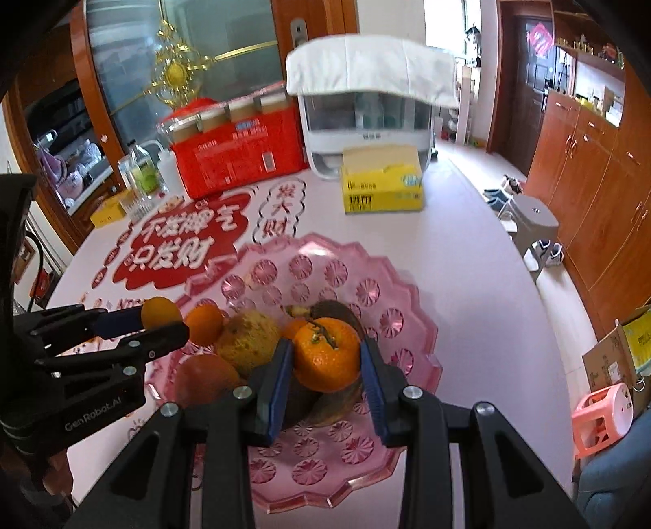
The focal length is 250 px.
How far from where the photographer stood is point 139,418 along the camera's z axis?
0.214m

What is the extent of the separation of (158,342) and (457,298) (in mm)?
314

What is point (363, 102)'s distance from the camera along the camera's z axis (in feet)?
1.156

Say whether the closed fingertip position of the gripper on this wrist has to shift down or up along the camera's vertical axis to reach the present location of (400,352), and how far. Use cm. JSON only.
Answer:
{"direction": "down", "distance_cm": 2.8}

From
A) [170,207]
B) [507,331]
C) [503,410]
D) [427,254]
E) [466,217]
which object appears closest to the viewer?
[503,410]

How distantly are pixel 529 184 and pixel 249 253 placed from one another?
2.172 meters

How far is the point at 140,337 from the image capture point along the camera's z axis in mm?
112

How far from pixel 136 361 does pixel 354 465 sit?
0.159 m

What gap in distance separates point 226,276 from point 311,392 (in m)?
0.162

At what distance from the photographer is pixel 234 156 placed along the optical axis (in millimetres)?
453

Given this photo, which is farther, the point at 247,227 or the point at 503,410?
the point at 247,227

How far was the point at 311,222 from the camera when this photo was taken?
40.3 cm

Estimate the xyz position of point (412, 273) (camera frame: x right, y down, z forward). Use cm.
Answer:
(11.5, -0.9, 31.7)

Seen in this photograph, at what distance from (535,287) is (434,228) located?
0.624 feet

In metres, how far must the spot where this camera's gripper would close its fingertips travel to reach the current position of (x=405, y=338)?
0.109

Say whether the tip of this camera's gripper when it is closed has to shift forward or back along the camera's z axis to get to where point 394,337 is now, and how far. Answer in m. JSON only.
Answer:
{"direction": "forward", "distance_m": 0.092}

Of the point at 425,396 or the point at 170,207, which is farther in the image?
the point at 170,207

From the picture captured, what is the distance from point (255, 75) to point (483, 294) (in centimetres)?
68.1

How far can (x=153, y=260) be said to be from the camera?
1.301 ft

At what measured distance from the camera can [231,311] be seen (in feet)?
0.898

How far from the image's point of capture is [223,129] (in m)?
0.406

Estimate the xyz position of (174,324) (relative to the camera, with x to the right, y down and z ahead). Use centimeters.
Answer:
(-9.8, 2.8, 13.7)

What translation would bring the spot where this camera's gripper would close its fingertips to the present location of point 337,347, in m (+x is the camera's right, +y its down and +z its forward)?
(0.004, -0.005, -0.016)

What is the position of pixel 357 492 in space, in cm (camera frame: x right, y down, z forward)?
(2.9, 19.7, 16.6)

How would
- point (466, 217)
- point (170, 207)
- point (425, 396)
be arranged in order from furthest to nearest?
point (170, 207)
point (466, 217)
point (425, 396)

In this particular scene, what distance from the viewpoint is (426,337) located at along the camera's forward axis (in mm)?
194
